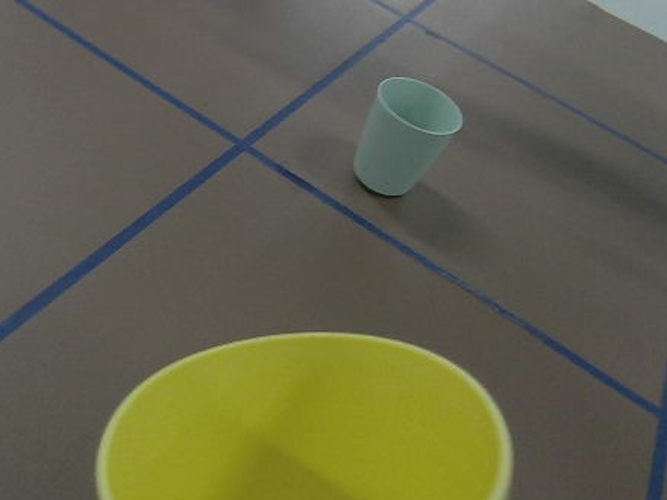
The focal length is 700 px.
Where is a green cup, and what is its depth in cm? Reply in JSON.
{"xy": [423, 111], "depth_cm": 62.6}
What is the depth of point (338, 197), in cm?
60.8
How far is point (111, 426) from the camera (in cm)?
15.0
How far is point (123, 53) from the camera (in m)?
0.674
